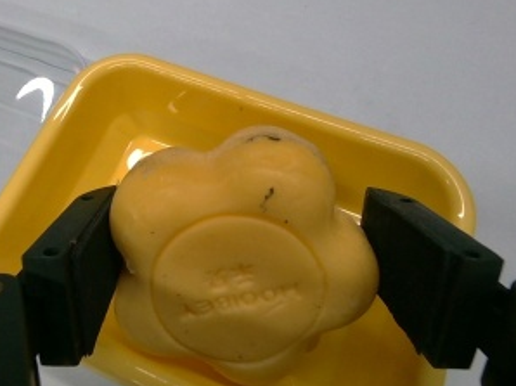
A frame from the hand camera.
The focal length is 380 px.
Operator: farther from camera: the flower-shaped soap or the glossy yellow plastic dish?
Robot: the glossy yellow plastic dish
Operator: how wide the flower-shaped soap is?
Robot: 2.0 inches
